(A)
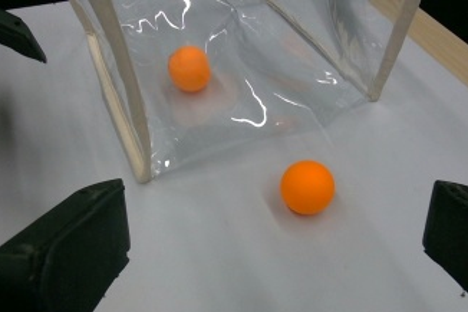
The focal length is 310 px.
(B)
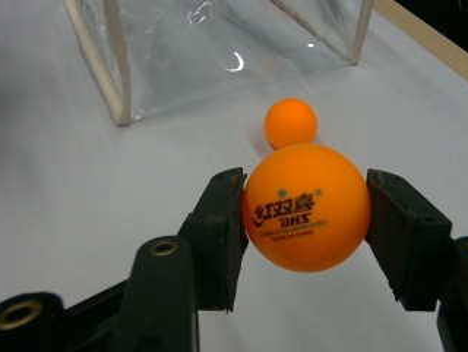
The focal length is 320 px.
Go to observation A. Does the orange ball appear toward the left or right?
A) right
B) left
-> A) right
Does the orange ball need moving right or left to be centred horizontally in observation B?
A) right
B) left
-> B) left
